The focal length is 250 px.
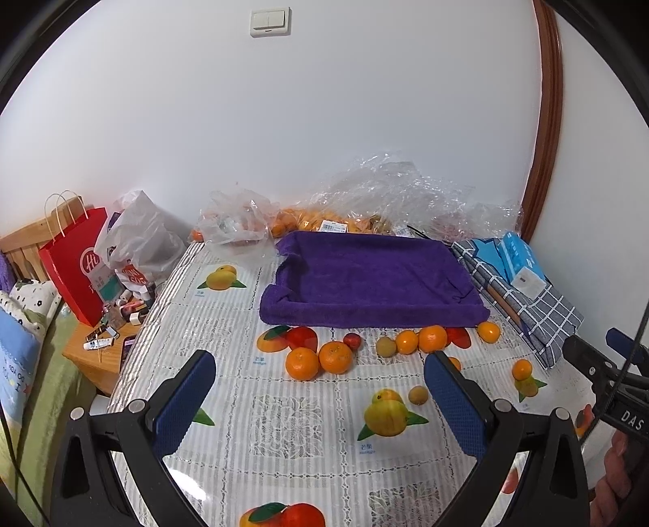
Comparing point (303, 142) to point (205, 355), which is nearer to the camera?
point (205, 355)

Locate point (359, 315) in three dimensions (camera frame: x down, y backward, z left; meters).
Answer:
(0.048, -0.344, -0.055)

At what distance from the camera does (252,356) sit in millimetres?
309

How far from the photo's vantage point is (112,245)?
0.41 metres

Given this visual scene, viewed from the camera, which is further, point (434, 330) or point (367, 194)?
point (367, 194)

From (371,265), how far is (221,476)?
0.42 metres

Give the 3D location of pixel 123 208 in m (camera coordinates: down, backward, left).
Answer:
(-0.208, -0.520, 0.557)

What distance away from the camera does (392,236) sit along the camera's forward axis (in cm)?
50.3

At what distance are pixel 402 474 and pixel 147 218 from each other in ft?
2.13

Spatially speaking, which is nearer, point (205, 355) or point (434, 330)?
point (205, 355)

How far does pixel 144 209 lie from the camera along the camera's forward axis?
0.44 meters

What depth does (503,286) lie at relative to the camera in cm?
37.3

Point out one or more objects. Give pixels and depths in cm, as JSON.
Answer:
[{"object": "mandarins", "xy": [302, 363], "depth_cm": 27.7}, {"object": "table", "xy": [292, 410], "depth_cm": 25.4}, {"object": "plush purple towel", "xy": [371, 279], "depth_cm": 44.1}]

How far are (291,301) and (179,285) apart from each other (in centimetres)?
22.8

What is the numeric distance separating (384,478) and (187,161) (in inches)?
28.92

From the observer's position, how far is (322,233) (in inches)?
19.54

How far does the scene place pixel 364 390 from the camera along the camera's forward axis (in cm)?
27.9

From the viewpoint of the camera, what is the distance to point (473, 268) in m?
0.44
